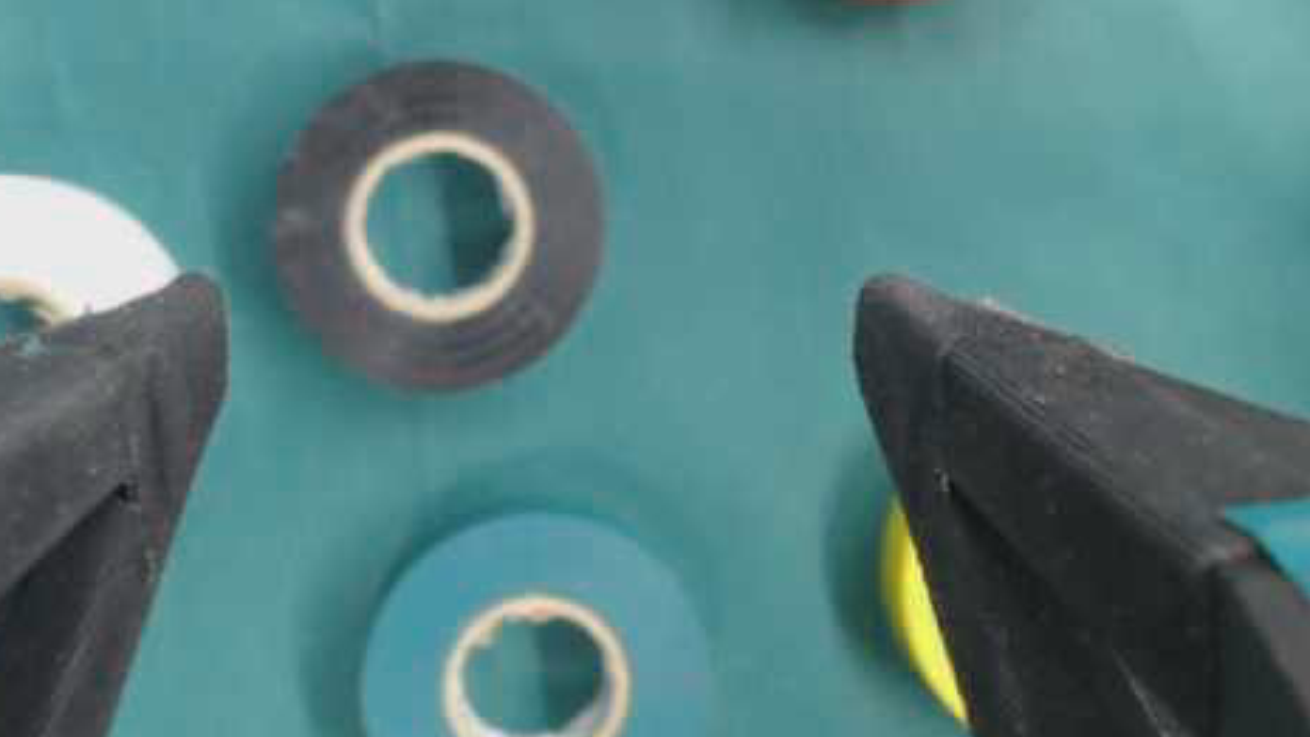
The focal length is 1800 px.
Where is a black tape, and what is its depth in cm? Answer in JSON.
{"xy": [419, 97], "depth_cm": 36.5}
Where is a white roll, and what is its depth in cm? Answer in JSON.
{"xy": [43, 244], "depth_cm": 36.0}
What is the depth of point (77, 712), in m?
0.132
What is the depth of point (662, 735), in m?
0.373
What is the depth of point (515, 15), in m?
0.383
